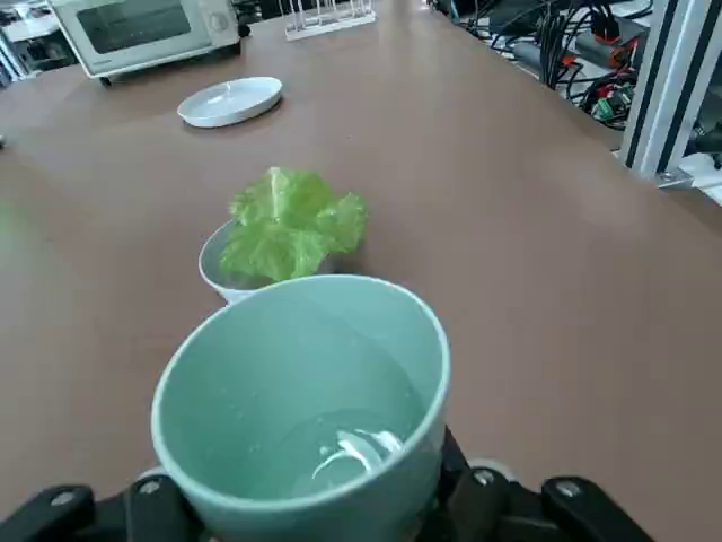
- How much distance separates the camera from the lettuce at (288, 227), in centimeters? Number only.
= 36.7
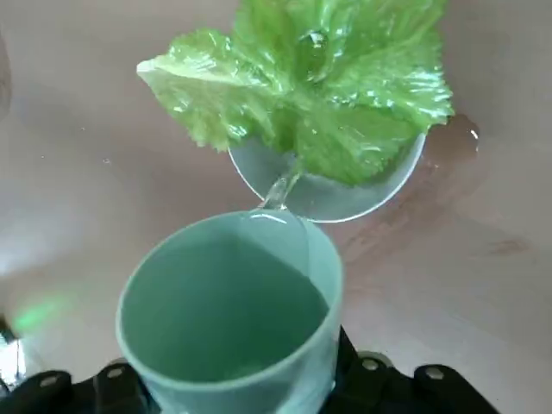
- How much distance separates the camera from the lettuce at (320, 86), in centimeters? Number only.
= 17.0
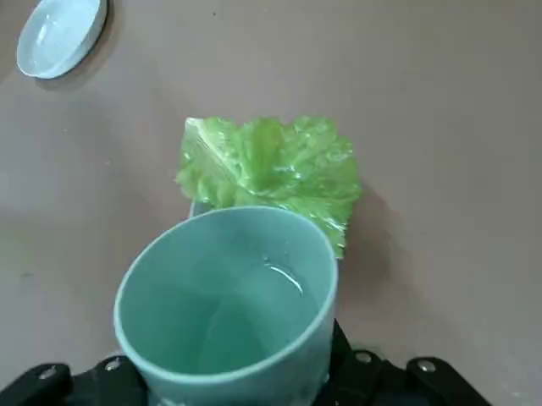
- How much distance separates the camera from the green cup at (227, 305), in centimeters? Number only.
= 15.3
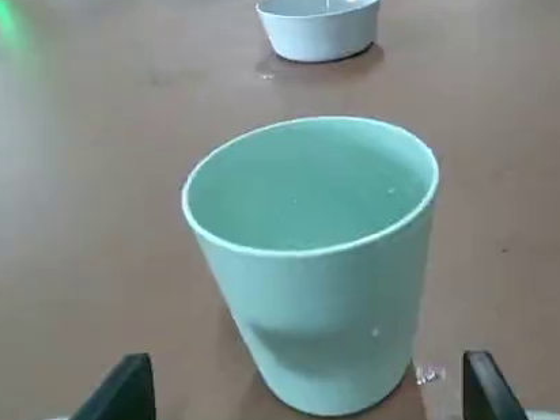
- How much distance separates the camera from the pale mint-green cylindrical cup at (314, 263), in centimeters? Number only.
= 13.1
